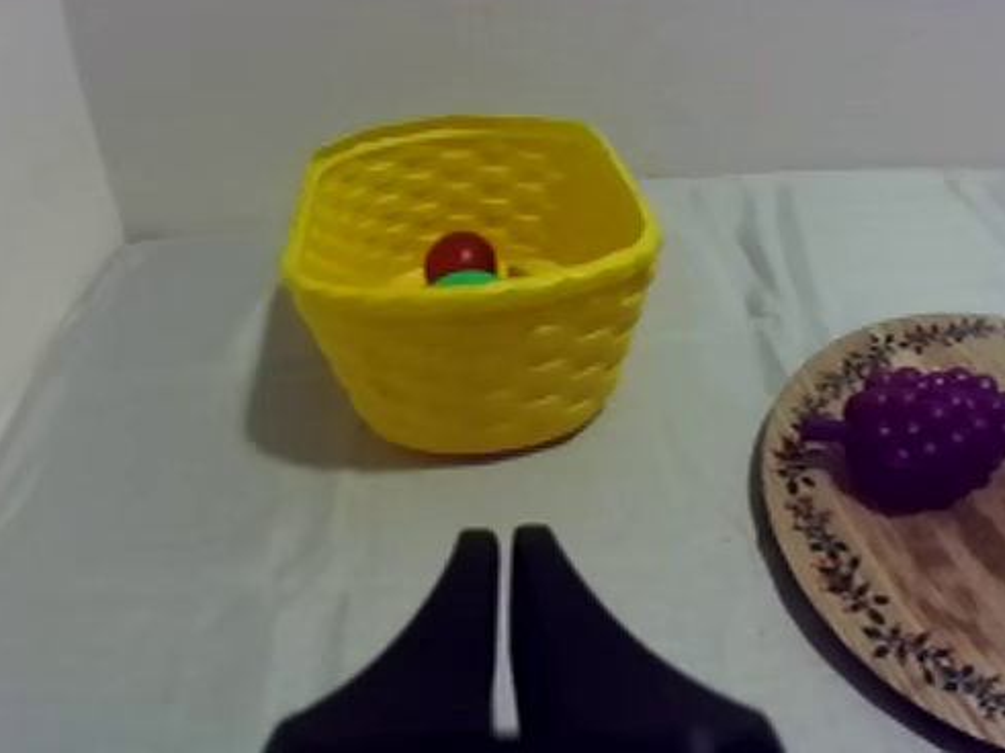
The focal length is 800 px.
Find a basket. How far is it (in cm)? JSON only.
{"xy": [473, 363], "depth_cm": 37.9}
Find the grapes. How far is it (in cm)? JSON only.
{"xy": [928, 434], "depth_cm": 34.1}
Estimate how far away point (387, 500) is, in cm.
40.3
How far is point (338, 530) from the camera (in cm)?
38.9
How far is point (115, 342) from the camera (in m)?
0.578
